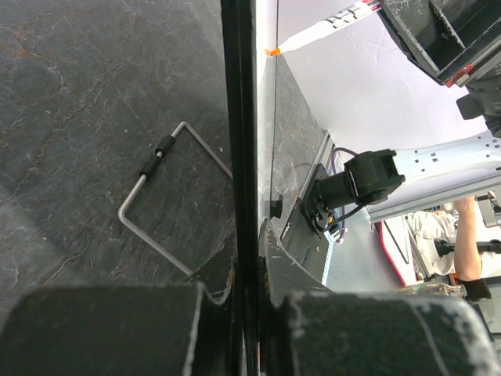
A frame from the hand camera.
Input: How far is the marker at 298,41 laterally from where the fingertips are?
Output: 1.3 inches right
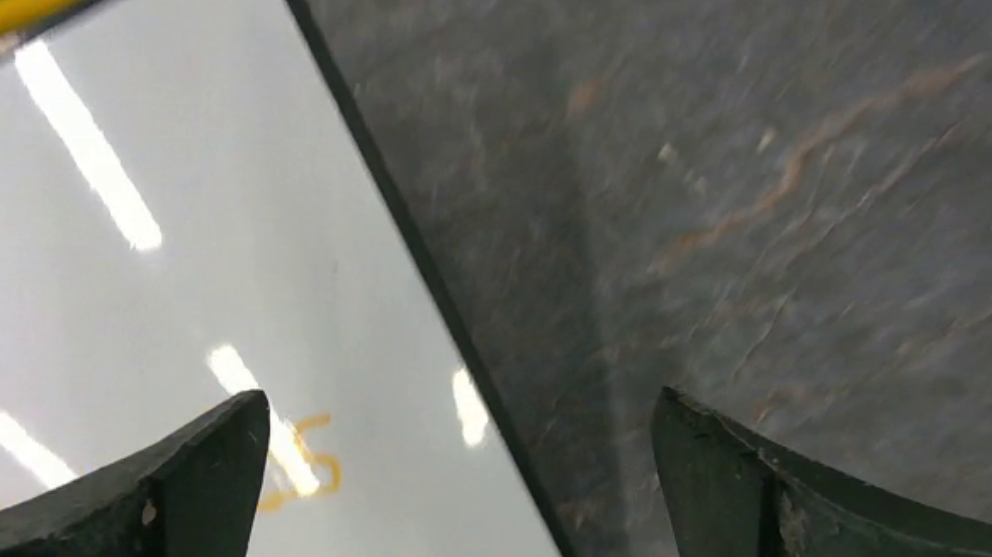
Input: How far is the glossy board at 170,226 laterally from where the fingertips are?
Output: 4.0 inches left
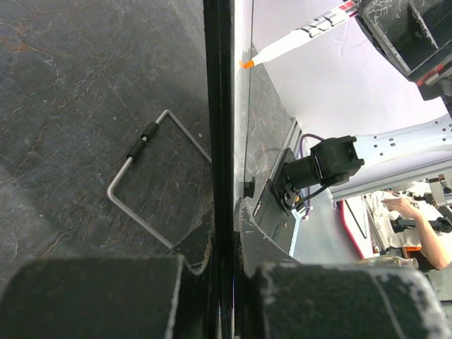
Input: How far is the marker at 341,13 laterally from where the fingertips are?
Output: 2.8 inches right
